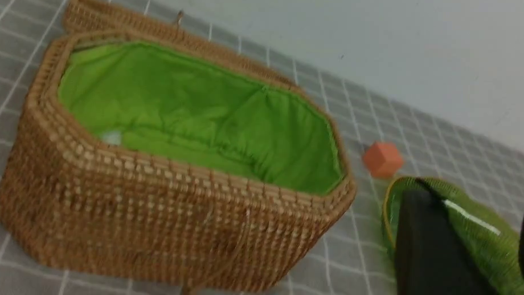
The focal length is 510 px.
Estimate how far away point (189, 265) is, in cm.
40.8
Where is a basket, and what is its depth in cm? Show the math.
Location: (153, 221)
Endpoints: (19, 121), (355, 185)
Apparent size = sqrt((355 - 19)^2 + (185 - 121)^2) = 342 px
Real size: about 27.0 cm
Depth = focal length * real size / apparent size = 510 * 27.0 / 342 = 40.3 cm
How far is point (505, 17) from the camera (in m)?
0.81
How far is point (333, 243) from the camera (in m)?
0.57
